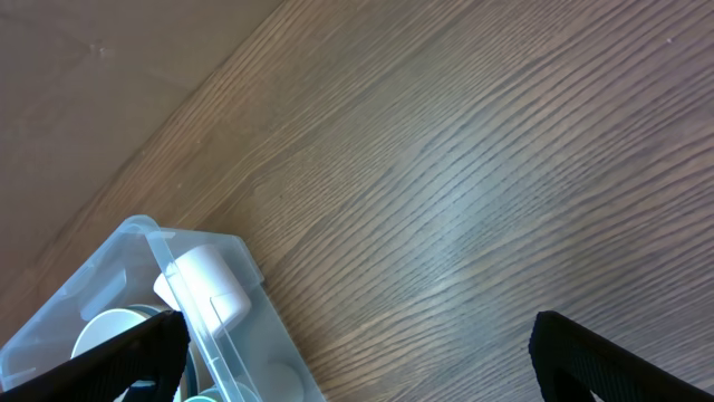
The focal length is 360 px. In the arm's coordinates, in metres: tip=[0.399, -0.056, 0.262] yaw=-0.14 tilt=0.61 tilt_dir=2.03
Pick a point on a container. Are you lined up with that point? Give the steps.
Container: pixel (109, 284)
Spot straight below the gripper: (459, 253)
Error right in the image ≈ -0.353 m
Error up in the image ≈ -0.038 m
Image right, in the arm's axes = (cos(yaw), sin(yaw)) = (cos(-0.14), sin(-0.14)) = (0.990, -0.140)
Image up, in the arm's axes = (-sin(yaw), cos(yaw)) = (0.140, 0.990)
Move = error right * image right + error up * image up = -0.353 * (0.990, -0.140) + (-0.038) * (0.140, 0.990) = (-0.355, 0.012) m
New position = tip + move = (0.399, -0.056) + (-0.355, 0.012) = (0.044, -0.044) m
Distance to move = sqrt((-0.355)^2 + 0.012^2) = 0.355 m
Lined up (within 0.02 m)? 0.355 >= 0.02, so no
